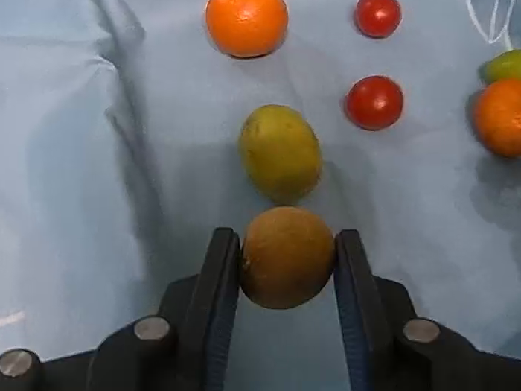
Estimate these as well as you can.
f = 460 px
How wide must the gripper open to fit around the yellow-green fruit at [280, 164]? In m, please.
Something like 0.043 m.
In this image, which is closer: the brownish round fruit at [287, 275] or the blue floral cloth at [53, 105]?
Closer: the brownish round fruit
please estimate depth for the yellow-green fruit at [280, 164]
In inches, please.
Roughly 7.4 in.
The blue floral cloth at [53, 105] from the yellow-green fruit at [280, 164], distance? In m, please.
Around 0.114 m.
